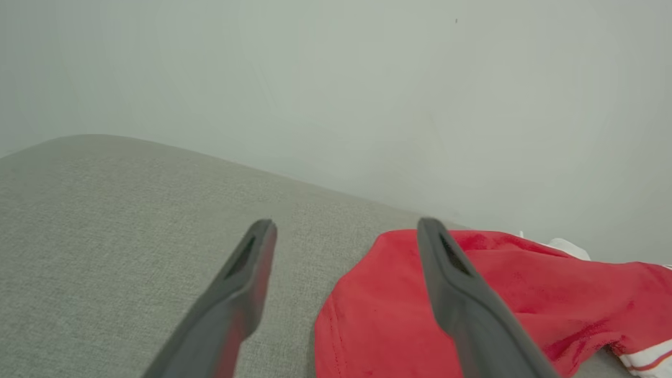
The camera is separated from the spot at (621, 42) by 0.594 metres.
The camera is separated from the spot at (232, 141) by 0.688 metres.
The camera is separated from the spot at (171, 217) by 0.303 metres.
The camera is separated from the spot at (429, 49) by 0.608 metres.
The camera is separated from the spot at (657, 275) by 0.341 metres.
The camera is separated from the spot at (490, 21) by 0.589 metres.
